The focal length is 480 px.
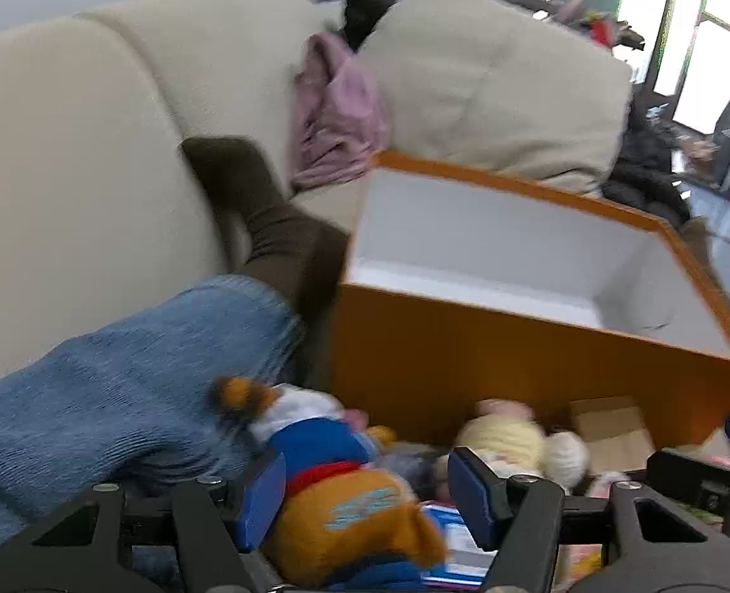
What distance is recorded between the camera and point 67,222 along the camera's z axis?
0.882 ft

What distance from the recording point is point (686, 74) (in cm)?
278.3

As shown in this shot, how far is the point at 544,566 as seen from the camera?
63 millimetres

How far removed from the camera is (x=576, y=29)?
1.425 meters

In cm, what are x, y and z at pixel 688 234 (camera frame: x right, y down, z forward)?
(48.6, -10.7, 59.7)

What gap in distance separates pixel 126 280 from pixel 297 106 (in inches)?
16.17

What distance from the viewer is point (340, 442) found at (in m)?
0.208

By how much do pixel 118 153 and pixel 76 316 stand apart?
0.140 metres

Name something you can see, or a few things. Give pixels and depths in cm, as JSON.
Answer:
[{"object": "open orange box", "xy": [526, 379], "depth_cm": 26.4}, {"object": "pink garment", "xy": [335, 112], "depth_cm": 58.9}]

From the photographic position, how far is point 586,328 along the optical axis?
9.39 inches

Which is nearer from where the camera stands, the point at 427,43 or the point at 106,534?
the point at 106,534

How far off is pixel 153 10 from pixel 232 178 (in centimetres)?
22.1

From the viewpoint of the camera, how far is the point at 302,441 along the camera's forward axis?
204mm

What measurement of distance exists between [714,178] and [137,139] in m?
3.402

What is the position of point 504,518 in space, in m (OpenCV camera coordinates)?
(0.030, 0.047, 0.091)

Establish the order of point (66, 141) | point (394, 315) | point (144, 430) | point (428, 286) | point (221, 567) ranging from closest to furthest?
1. point (221, 567)
2. point (144, 430)
3. point (394, 315)
4. point (66, 141)
5. point (428, 286)

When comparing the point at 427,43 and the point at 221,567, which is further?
the point at 427,43

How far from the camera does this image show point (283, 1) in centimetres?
68.3
